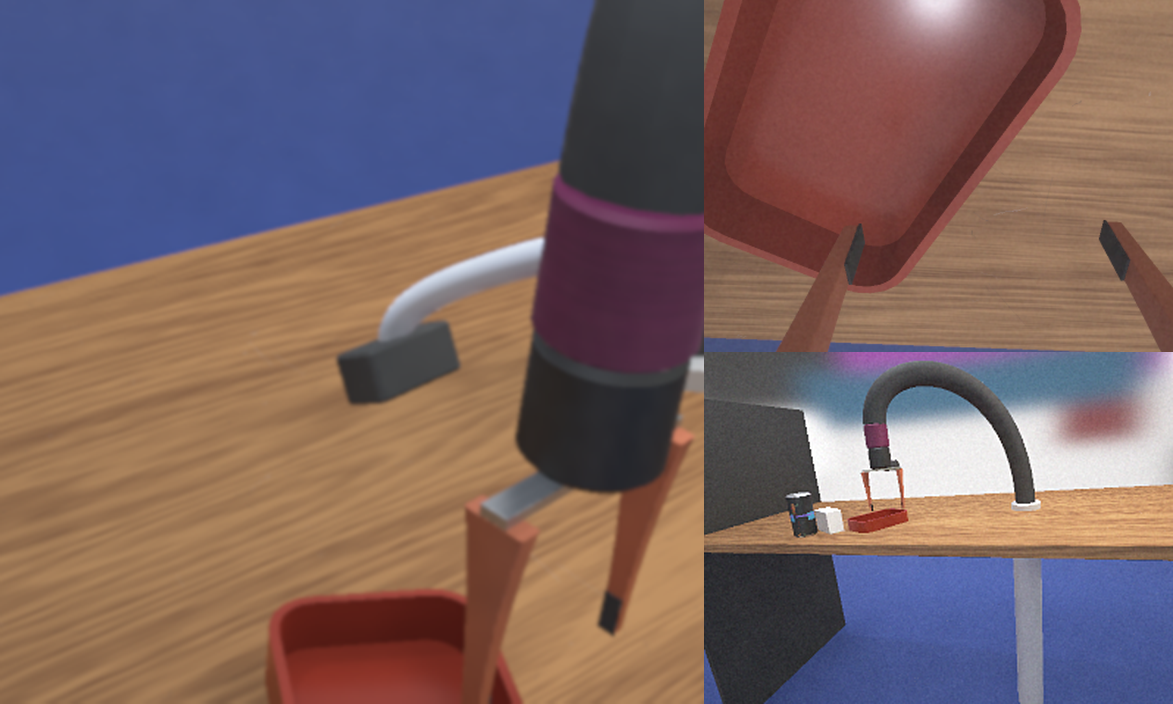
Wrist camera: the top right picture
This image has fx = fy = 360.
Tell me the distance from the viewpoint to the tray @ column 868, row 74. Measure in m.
Maybe 0.156 meters.
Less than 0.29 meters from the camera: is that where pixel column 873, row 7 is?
yep
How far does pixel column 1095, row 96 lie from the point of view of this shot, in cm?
16.1 centimeters.
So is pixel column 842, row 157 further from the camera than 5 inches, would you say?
yep
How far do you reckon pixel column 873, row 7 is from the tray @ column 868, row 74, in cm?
I get 2.7 centimeters.
